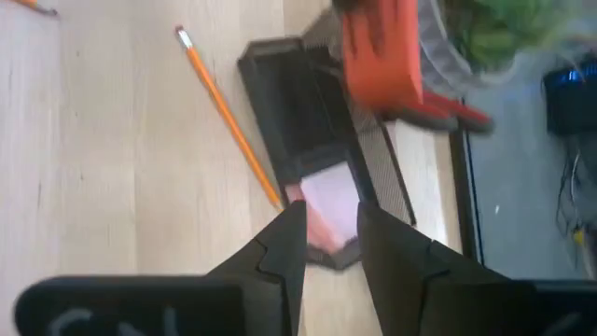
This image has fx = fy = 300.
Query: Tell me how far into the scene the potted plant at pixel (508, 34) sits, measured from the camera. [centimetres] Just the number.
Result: 24.0
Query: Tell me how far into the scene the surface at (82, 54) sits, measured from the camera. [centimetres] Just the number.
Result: 22.7
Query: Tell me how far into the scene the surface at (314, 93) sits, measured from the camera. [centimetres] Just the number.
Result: 28.4
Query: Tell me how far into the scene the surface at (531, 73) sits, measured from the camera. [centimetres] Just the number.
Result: 224.9
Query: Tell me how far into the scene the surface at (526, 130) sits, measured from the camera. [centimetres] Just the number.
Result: 211.6
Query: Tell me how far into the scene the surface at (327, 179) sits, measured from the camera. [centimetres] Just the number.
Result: 30.7
